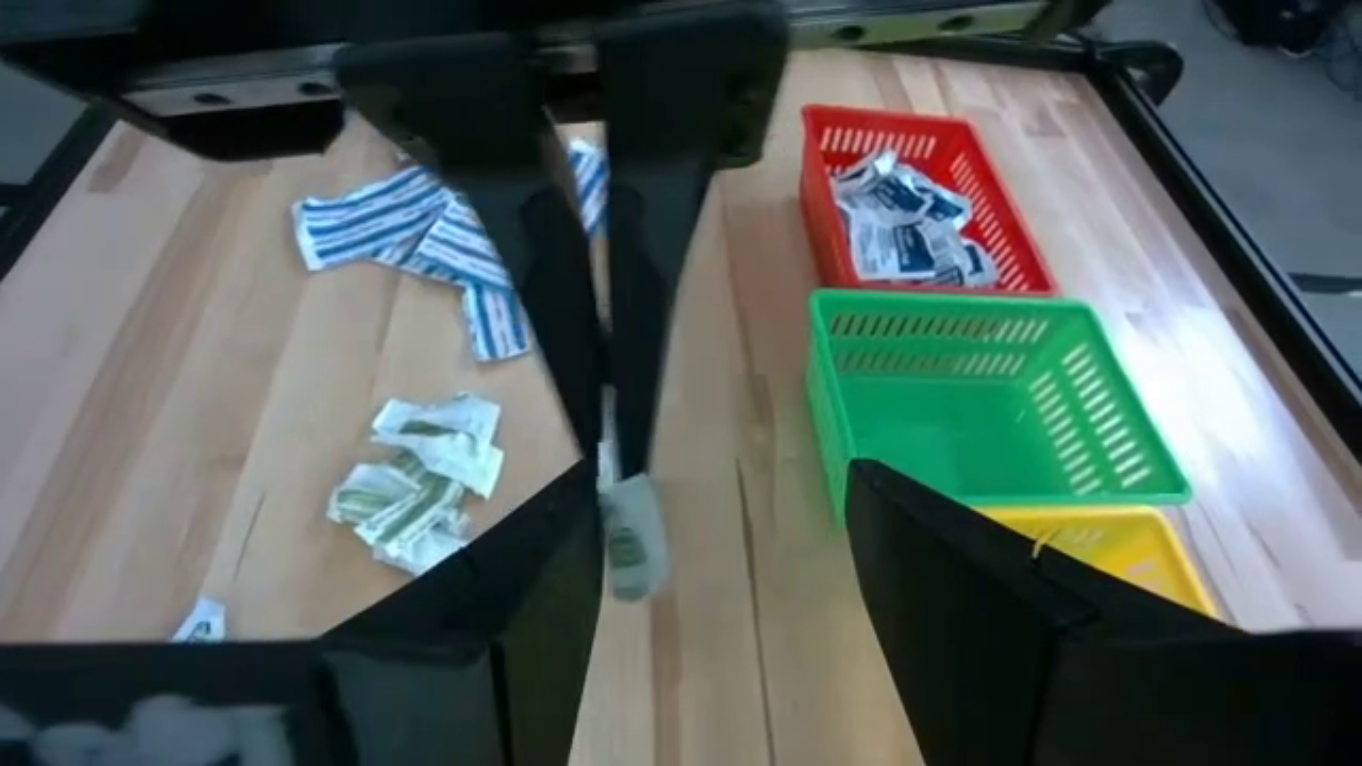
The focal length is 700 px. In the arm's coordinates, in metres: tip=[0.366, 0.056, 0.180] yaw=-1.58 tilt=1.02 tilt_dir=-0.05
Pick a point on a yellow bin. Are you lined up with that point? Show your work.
Yellow bin: pixel (1118, 539)
Spot straight below the gripper: (666, 738)
Error right in the image ≈ 0.186 m
Error up in the image ≈ 0.072 m
Image right, in the arm's axes = (cos(yaw), sin(yaw)) = (cos(-1.58), sin(-1.58)) = (-0.009, -1.000)
Image up, in the arm's axes = (-sin(yaw), cos(yaw)) = (1.000, -0.009)
Move = error right × image right + error up × image up = 0.186 × (-0.009, -1.000) + 0.072 × (1.000, -0.009) = (0.070, -0.187) m
Target = tip + move = (0.366, 0.056) + (0.070, -0.187) = (0.436, -0.131) m
Length of the move = √(0.070² + (-0.187)²) = 0.200 m
Lined up (within 0.02 m)? 0.200 ≥ 0.02, so no
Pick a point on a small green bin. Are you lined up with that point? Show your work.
Small green bin: pixel (971, 390)
Spot straight below the gripper: (666, 738)
Error right in the image ≈ 0.164 m
Error up in the image ≈ 0.176 m
Image right, in the arm's axes = (cos(yaw), sin(yaw)) = (cos(-1.58), sin(-1.58)) = (-0.009, -1.000)
Image up, in the arm's axes = (-sin(yaw), cos(yaw)) = (1.000, -0.009)
Move = error right × image right + error up × image up = 0.164 × (-0.009, -1.000) + 0.176 × (1.000, -0.009) = (0.175, -0.166) m
Target = tip + move = (0.366, 0.056) + (0.175, -0.166) = (0.541, -0.110) m
Length of the move = √(0.175² + (-0.166)²) = 0.241 m
Lined up (within 0.02 m)? 0.241 ≥ 0.02, so no
